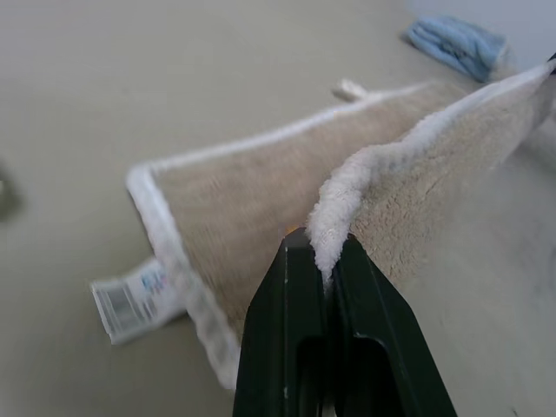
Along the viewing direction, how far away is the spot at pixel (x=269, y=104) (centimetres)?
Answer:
About 26.8 cm
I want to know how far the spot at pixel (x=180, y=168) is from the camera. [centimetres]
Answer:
About 18.7 cm
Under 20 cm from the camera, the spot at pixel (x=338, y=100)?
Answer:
Nope
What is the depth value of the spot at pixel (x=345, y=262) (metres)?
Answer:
About 0.070 m
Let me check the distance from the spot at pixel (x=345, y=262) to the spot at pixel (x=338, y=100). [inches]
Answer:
About 10.5 in
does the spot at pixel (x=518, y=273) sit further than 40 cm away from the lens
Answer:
Nope
